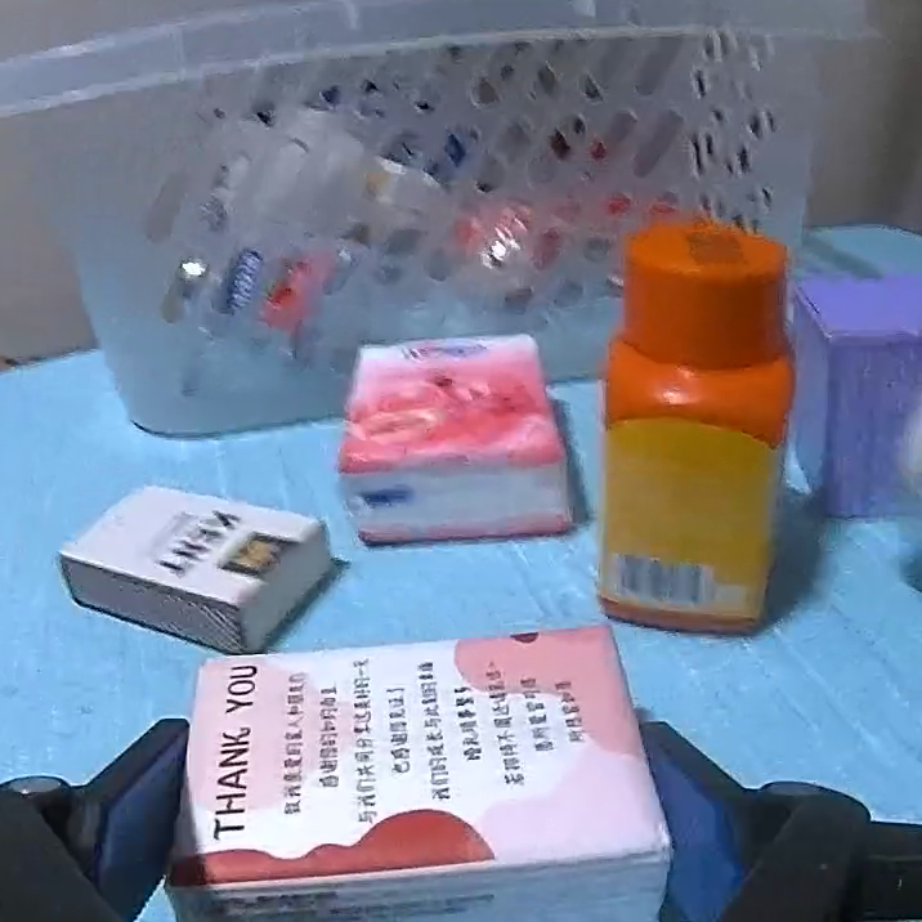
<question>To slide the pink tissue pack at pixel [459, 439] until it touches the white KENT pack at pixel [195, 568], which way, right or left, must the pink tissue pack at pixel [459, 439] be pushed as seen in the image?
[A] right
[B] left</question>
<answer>B</answer>
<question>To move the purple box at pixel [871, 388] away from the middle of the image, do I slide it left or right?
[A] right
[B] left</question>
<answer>A</answer>
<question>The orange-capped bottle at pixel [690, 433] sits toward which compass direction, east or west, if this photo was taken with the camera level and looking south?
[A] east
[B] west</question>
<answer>B</answer>
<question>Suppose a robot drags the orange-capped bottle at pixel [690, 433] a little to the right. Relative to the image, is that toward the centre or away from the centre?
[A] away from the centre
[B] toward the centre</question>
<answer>A</answer>
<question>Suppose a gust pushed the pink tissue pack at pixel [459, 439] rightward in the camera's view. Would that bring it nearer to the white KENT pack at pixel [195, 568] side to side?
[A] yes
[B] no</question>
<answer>B</answer>
